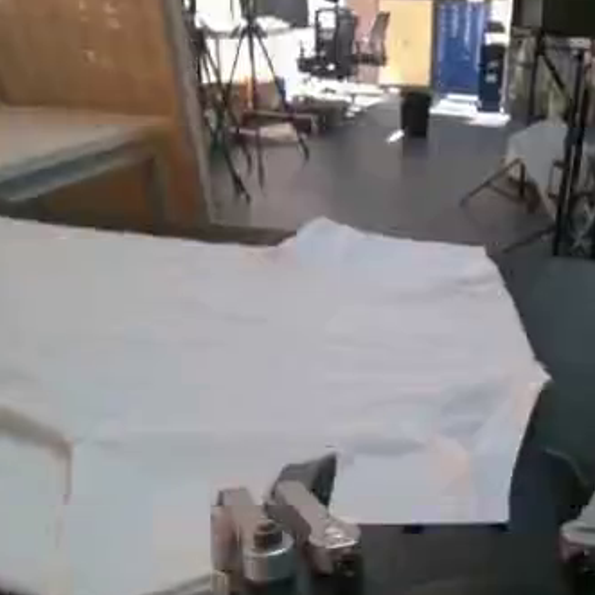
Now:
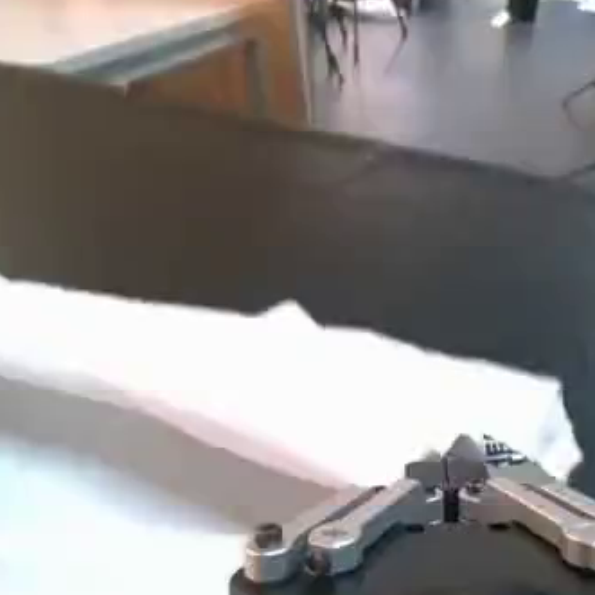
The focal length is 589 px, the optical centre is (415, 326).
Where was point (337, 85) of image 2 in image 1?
[244, 202]
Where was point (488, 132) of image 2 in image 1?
[393, 234]
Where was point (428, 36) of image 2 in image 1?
[330, 155]
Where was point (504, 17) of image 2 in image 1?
[399, 134]
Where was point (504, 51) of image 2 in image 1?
[401, 162]
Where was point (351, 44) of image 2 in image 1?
[256, 165]
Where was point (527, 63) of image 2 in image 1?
[423, 171]
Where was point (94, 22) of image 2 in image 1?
out of view
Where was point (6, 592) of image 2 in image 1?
out of view
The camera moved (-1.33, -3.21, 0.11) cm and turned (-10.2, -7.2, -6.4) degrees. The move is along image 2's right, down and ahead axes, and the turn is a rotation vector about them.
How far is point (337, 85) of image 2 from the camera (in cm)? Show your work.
Match in image 1: (244, 202)
Lens distortion: small
Without the rotation = (244, 202) rotated by (10.2, 7.2, 6.4) degrees = (336, 77)
Shift in y = 77 - 85 = -8 px, too small to triangulate
Depth: about 335.8 cm
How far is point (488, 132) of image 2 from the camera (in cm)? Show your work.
Match in image 1: (393, 234)
Lens distortion: small
Without the rotation = (393, 234) rotated by (10.2, 7.2, 6.4) degrees = (485, 124)
Shift in y = 124 - 132 = -8 px, too small to triangulate
Depth: about 289.6 cm
